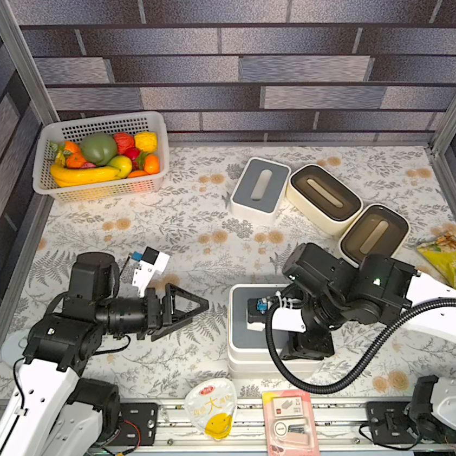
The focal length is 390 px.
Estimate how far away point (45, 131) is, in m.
1.145
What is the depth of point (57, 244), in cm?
101.4
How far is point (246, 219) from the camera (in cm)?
105.3
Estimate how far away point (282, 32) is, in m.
0.997
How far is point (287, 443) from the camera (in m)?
0.728
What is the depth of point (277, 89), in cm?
112.6
